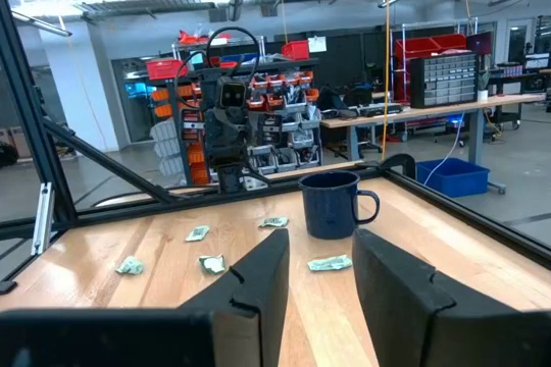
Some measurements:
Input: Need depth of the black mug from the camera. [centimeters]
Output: around 51.7 cm
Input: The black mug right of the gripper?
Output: yes
